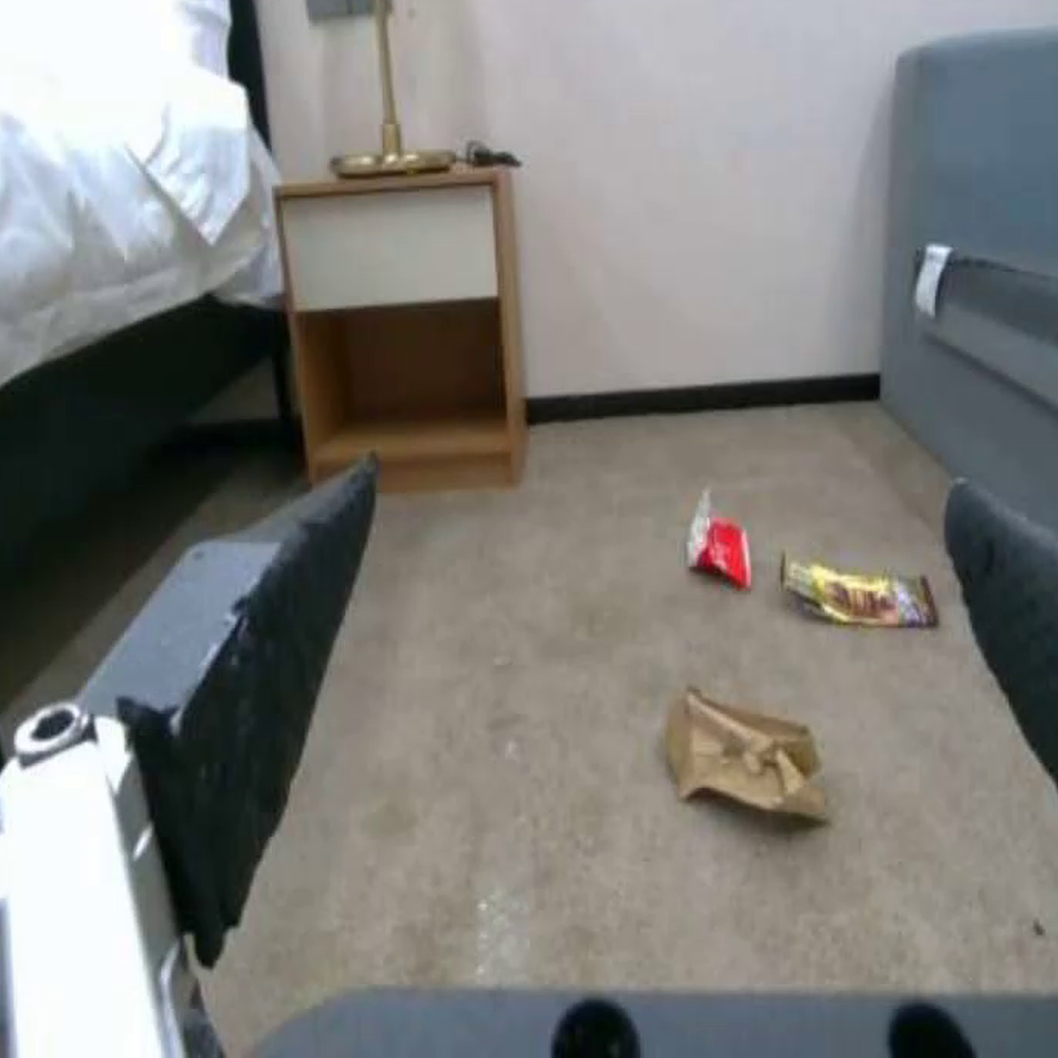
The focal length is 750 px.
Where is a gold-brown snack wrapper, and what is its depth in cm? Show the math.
Pixel: (857, 593)
Opposite edges: (782, 585), (936, 609)
Apparent size = sqrt((936 - 782)^2 + (609 - 585)^2) = 156 px
True size ≈ 20.5 cm
Distance = focal length * true size / apparent size = 750 * 20.5 / 156 = 98.6 cm
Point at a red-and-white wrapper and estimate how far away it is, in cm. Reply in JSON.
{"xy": [719, 545], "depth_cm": 114.8}
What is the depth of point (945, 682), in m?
0.901
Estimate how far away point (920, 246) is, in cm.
153.5
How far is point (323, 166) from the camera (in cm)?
160.8
